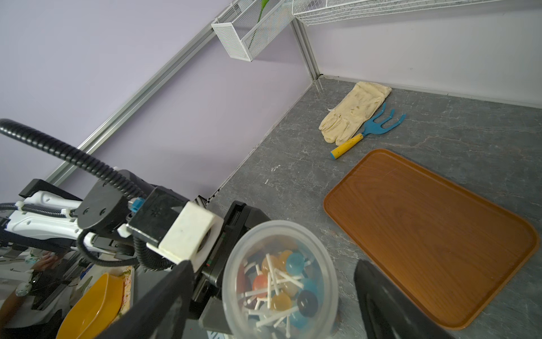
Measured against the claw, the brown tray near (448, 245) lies right.
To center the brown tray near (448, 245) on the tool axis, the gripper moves 31.8 cm to the right and 18.8 cm down.
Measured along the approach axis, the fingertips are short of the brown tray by 18.8 cm.
